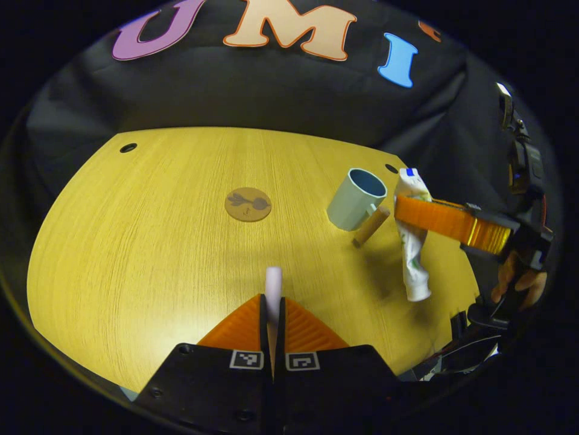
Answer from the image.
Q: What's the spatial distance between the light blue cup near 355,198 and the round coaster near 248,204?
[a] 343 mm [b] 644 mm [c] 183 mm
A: c
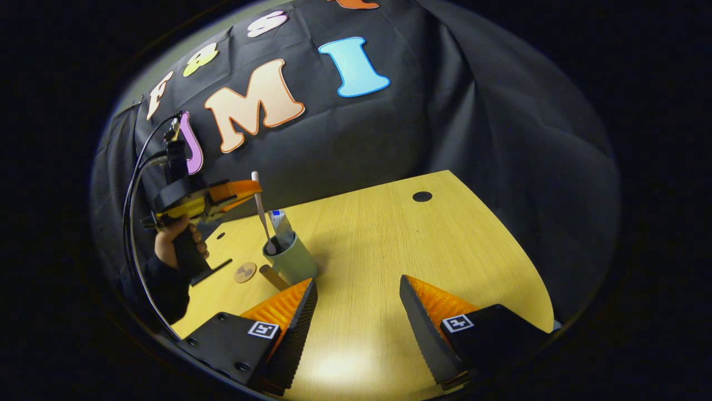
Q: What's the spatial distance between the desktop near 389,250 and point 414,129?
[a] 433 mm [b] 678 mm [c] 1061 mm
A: a
